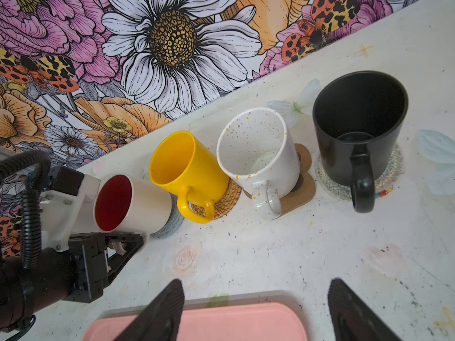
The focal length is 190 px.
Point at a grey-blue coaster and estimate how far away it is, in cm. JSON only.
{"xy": [174, 217], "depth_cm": 35.2}
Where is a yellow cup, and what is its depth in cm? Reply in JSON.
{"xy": [186, 171], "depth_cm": 24.0}
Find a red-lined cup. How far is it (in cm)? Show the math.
Pixel: (133, 205)
Endpoints: (131, 232), (133, 177)
Size in pixels = √((133 - 131)² + (232 - 177)²) = 55 px
Physical size ≈ 7.9 cm
Distance from the camera = focal length × physical size / size in pixels = 190 × 7.9 / 55 = 27.3 cm
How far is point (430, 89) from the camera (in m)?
0.261
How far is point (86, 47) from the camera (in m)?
0.359
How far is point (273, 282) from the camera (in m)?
0.248
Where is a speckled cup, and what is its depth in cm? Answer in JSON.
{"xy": [256, 153], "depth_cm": 30.3}
